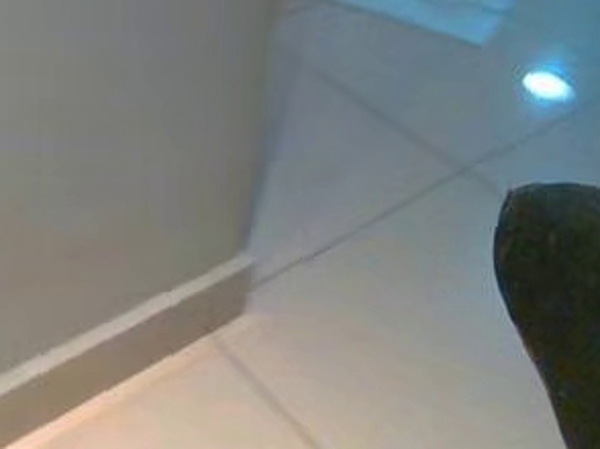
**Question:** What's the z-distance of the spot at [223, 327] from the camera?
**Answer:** The camera is 1.045 metres from the spot at [223, 327].

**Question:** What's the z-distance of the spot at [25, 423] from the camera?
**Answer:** The camera is 0.881 metres from the spot at [25, 423].

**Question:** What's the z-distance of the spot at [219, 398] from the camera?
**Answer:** The camera is 0.970 metres from the spot at [219, 398].

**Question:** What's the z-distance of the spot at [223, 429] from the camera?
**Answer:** The camera is 0.941 metres from the spot at [223, 429].

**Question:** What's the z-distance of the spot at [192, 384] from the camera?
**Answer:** The camera is 0.978 metres from the spot at [192, 384].

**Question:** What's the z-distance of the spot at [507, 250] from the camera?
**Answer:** The camera is 0.106 metres from the spot at [507, 250].

